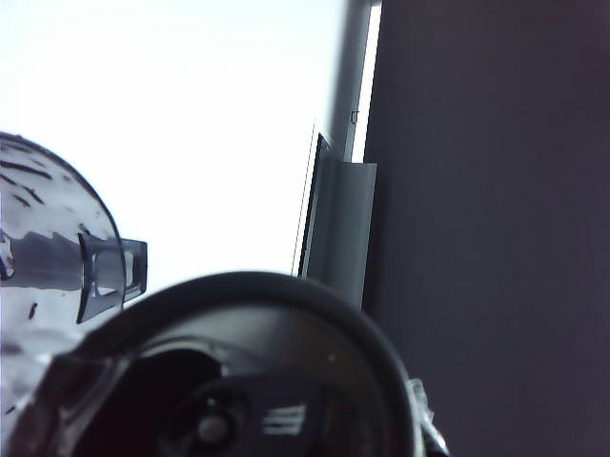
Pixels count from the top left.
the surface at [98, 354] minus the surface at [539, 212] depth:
-0.452 metres.
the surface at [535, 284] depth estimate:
0.499 metres.
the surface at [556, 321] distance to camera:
0.481 metres.
